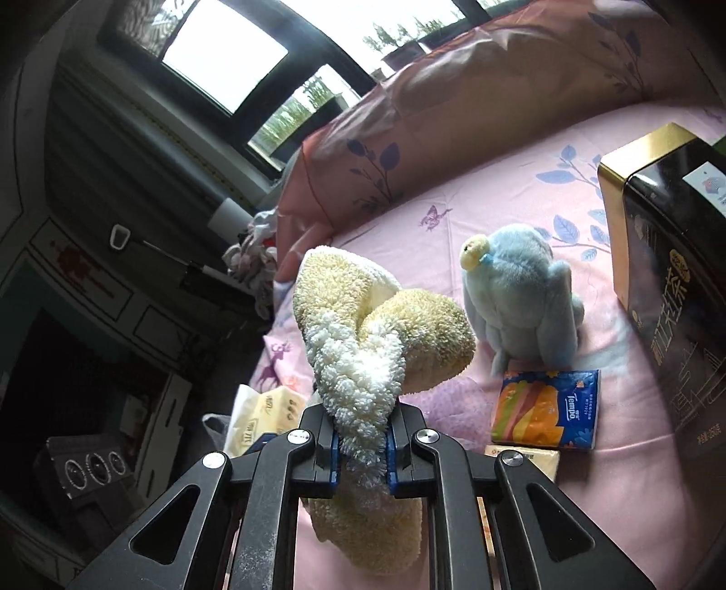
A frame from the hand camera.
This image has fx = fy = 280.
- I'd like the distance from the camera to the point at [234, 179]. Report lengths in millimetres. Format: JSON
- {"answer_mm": 1124}
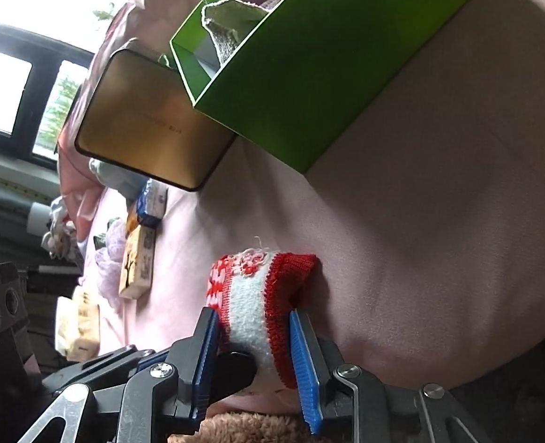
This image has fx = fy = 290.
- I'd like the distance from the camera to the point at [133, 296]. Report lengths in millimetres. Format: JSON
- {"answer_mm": 281}
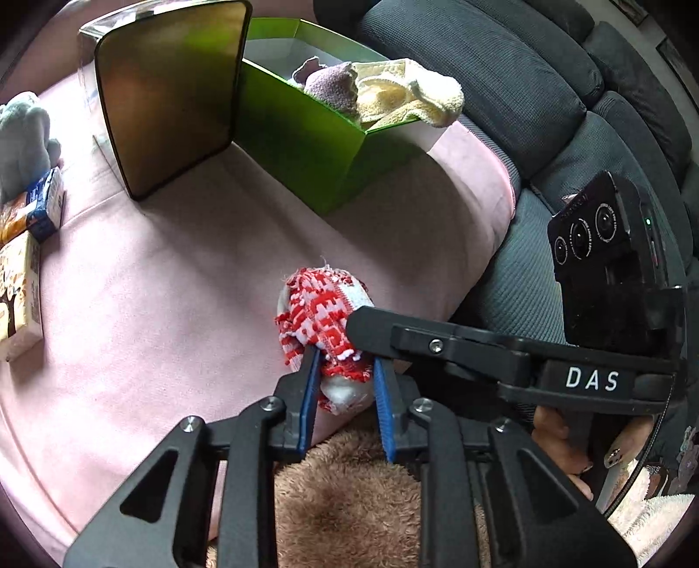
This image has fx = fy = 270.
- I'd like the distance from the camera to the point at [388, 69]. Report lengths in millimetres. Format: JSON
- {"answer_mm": 199}
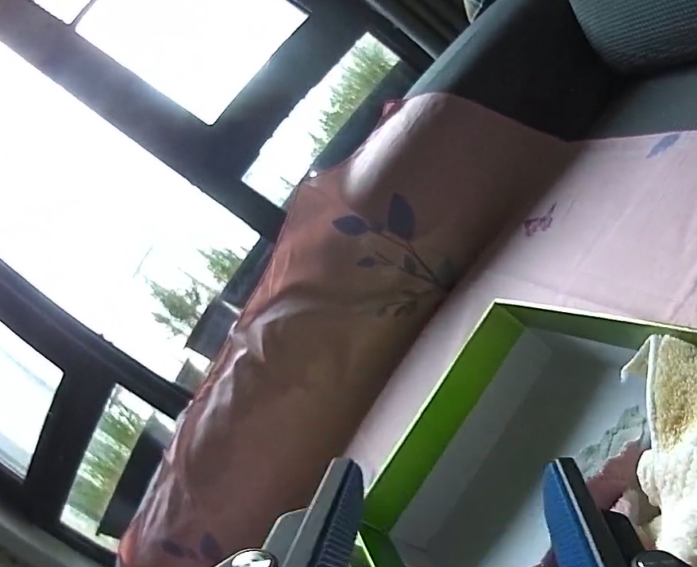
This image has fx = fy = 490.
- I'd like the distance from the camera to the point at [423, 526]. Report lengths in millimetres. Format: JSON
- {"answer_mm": 332}
